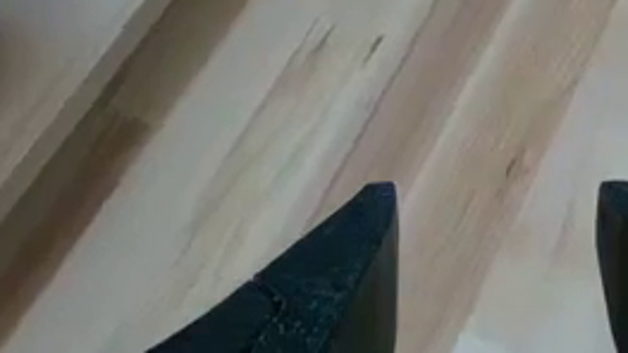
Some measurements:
Question: Tell me if the spot at [192, 115] is beyond 80 centimetres from the camera.
Answer: no

Question: does the spot at [342, 10] sit closer to the lens than the spot at [610, 227] does
Answer: no

Question: Would the spot at [213, 75] be farther from the viewpoint than the spot at [285, 220]?
Answer: yes

Question: Farther one, the spot at [598, 344] or the spot at [79, 201]? Reply in plain English.
Answer: The spot at [79, 201] sits farther back.

Question: Estimate the real-world distance between the spot at [213, 75] and the spot at [192, 115]. (Unit: centimetres) A rough figure will do. Reply in plain English.
Answer: approx 2 centimetres

Question: Estimate the true distance between the spot at [79, 201] and the spot at [598, 344]. (Unit: centimetres) A rough figure will do. Reply in plain English.
Answer: They're about 24 centimetres apart.

